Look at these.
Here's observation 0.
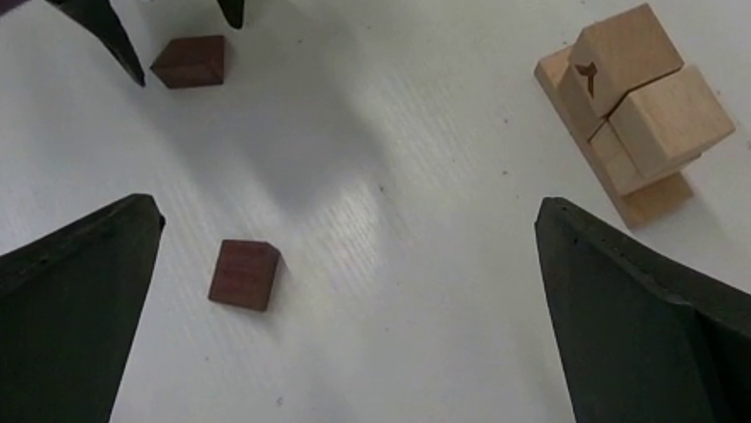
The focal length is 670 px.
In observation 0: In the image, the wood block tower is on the right.
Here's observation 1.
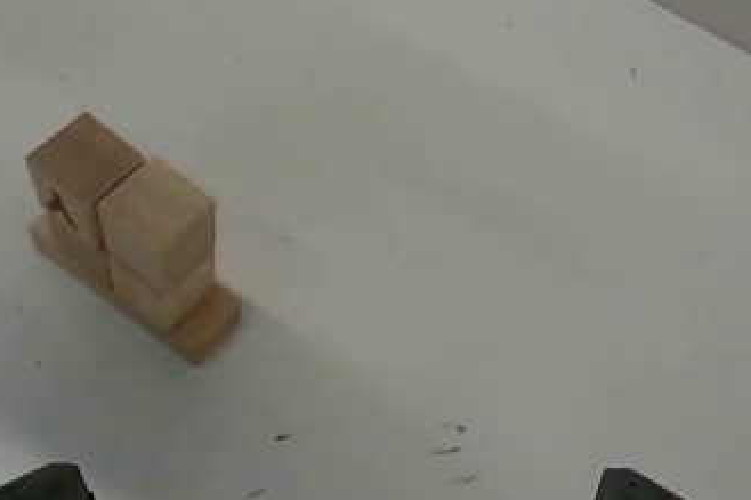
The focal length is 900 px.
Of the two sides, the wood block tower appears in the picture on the left.
